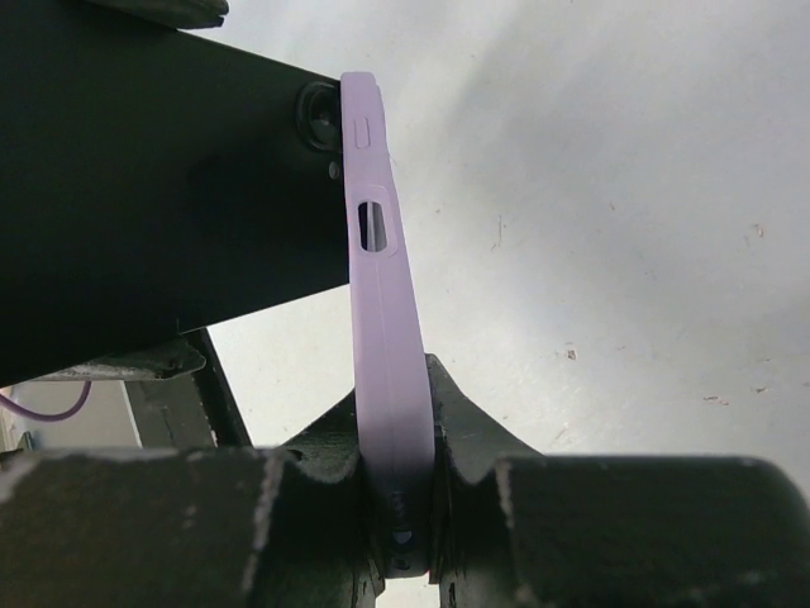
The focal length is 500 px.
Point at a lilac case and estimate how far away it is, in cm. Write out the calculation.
Pixel: (386, 342)
Edges: (351, 326), (418, 322)
Apparent size = √((418 − 351)² + (326 − 322)²) = 67 px
Physical size ≈ 1.2 cm
Distance from the camera = focal length × physical size ÷ apparent size = 500 × 1.2 ÷ 67 = 9.0 cm
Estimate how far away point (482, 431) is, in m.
0.09
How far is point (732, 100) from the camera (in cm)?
18.6
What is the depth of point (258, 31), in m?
0.38
